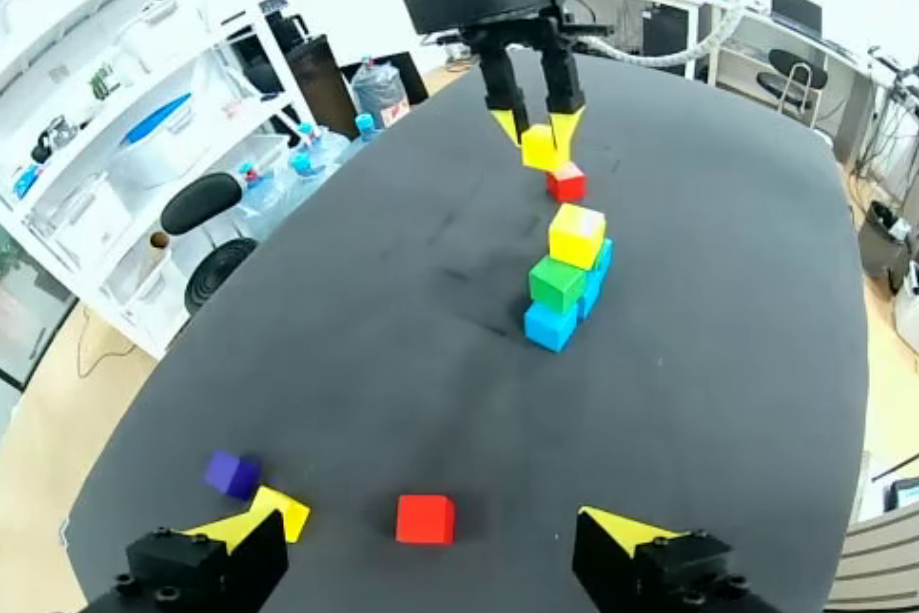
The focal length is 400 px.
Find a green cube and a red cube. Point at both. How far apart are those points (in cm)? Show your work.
Green cube: pixel (554, 282), depth ≈ 25.8 cm
Red cube: pixel (423, 514), depth ≈ 23.4 cm
Gap across the image ≈ 17.2 cm
Depth gap = 25.8 - 23.4 = 2.4 cm
Total distance = √(gap across the image² + depth gap²) = √(17.2² + 2.4²) = 17.4 cm
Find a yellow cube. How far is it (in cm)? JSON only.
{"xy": [575, 229], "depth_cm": 23.9}
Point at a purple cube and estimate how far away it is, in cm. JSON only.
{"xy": [238, 476], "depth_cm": 28.3}
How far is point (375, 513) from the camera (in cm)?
27.1
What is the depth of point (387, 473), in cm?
28.4
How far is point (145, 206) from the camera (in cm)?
110.0
